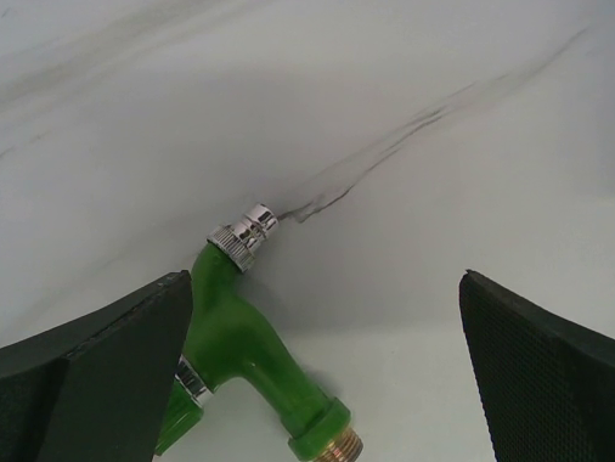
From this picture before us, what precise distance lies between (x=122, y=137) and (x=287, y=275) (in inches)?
4.07

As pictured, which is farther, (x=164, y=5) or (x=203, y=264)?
(x=164, y=5)

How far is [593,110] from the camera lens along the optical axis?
0.244 metres

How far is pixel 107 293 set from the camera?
0.213m

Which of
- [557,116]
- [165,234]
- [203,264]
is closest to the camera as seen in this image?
[203,264]

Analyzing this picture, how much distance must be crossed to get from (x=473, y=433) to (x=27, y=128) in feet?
0.818

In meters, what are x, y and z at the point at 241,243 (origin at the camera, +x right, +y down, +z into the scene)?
(-0.028, 0.005, 0.202)

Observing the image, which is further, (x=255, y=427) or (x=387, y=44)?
(x=387, y=44)

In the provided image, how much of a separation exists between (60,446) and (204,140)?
0.570ft

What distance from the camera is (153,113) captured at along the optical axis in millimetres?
233

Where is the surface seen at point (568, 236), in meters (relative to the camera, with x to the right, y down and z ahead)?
(0.129, 0.003, 0.229)

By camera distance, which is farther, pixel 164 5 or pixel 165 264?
pixel 164 5

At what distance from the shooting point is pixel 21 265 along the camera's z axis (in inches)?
8.45

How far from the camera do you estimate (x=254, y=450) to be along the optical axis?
0.203m

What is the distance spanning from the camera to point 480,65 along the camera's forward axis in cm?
24.7

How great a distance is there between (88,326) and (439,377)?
16.2cm

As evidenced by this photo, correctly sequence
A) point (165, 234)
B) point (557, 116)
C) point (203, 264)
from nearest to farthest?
point (203, 264), point (165, 234), point (557, 116)

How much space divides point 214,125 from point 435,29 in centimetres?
12.8

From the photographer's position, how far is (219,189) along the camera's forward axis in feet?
0.744

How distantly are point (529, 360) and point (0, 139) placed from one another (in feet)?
0.789

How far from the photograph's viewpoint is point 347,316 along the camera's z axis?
0.712ft

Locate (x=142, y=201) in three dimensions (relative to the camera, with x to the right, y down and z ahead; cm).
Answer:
(-7.7, -1.4, 22.4)

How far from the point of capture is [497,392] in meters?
0.112
